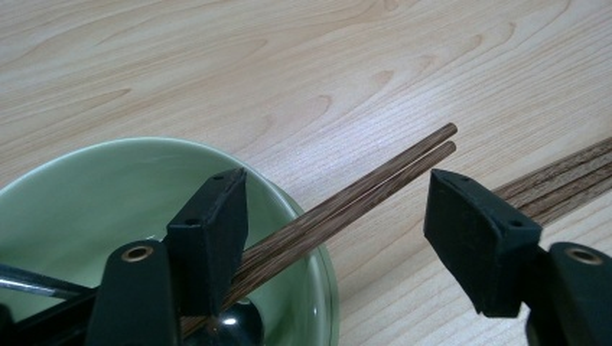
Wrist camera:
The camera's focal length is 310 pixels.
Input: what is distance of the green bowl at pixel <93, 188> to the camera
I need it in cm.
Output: About 11.7 centimeters
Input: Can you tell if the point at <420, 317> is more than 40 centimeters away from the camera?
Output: No
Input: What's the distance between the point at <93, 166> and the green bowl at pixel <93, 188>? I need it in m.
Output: About 0.010 meters
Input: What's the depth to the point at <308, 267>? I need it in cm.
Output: About 9.8 centimeters
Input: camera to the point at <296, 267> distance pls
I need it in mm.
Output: About 108 millimeters
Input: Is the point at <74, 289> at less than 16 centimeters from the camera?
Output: Yes
